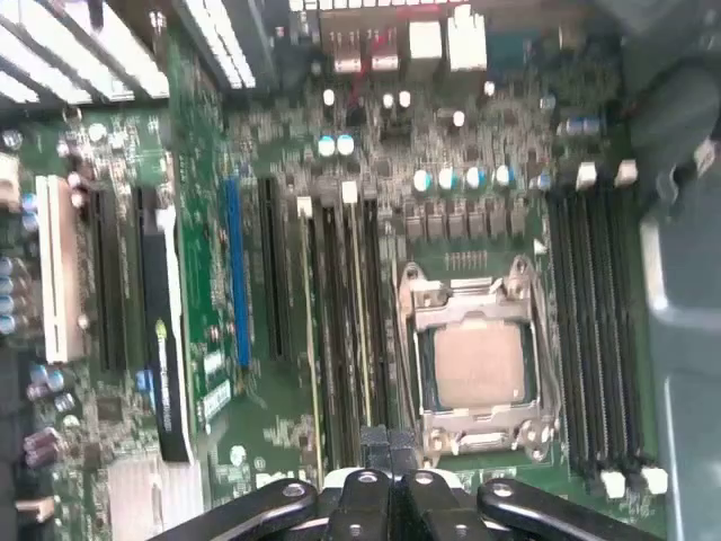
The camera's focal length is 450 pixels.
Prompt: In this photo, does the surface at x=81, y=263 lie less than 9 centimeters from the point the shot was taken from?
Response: Nope

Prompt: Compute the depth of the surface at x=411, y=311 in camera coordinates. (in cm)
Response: Somewhere near 21.4 centimeters.

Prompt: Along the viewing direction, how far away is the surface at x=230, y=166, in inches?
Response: The surface at x=230, y=166 sits about 8.6 inches away.

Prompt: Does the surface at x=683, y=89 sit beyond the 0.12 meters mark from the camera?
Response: Yep

